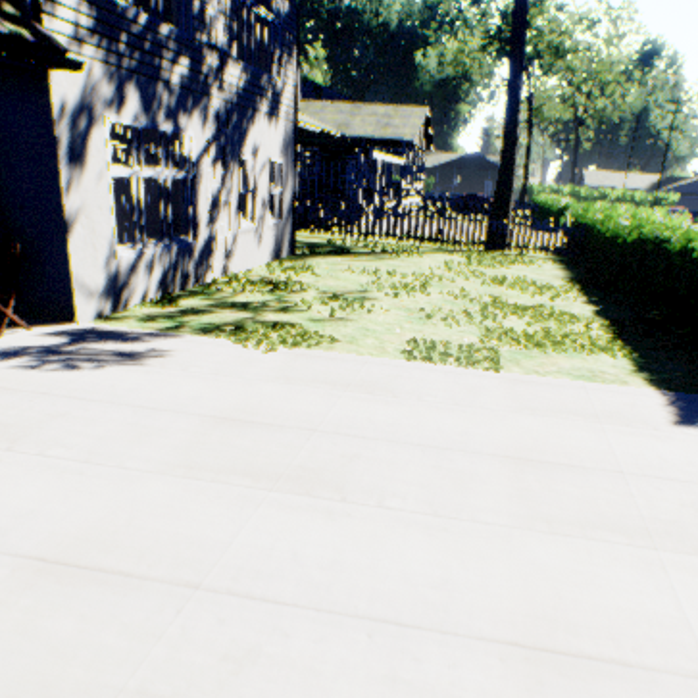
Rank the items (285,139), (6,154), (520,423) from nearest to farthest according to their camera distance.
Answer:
(520,423) → (6,154) → (285,139)

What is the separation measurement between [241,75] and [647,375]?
10.6 m

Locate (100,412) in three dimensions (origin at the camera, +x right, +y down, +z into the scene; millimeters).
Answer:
(-2368, 649, 5991)

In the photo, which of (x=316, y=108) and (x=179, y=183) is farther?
(x=316, y=108)

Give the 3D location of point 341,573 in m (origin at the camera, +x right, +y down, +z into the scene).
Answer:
(-0.04, 1.39, 3.63)

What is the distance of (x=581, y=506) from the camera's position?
4606 mm

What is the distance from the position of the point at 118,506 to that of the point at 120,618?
1.23m

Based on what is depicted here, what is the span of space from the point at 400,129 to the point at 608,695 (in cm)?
3932

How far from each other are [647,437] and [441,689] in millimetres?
4303

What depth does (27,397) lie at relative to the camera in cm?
629

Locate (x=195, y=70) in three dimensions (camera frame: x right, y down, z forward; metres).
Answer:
(-2.78, -4.98, 12.21)

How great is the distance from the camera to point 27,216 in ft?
29.6

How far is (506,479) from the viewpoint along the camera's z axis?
500 cm

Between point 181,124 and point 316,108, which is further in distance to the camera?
point 316,108

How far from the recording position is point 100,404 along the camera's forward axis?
6.19 meters

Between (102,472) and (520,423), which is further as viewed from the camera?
(520,423)

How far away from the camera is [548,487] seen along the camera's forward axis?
4.90 metres

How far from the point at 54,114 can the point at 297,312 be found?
14.6ft

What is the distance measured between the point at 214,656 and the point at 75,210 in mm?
7698

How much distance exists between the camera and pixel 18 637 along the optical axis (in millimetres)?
3009

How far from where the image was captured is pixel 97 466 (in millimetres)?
4885

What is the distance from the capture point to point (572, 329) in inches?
421

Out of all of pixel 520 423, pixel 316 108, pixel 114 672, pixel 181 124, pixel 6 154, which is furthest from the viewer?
pixel 316 108
